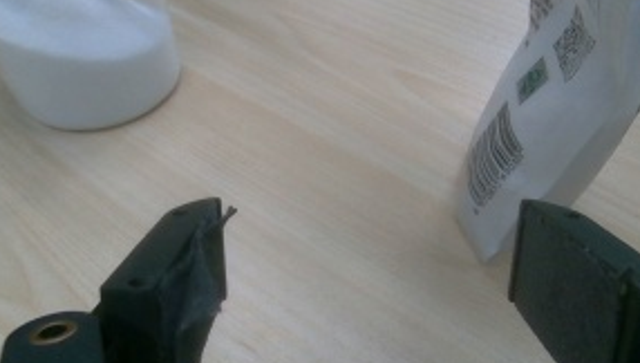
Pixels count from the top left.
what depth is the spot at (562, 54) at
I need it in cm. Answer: 14.9 centimeters.
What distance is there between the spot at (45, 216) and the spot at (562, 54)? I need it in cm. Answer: 19.8 centimeters.
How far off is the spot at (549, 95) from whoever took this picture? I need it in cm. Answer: 15.0 centimeters.
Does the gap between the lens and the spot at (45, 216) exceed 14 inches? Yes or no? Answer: No.
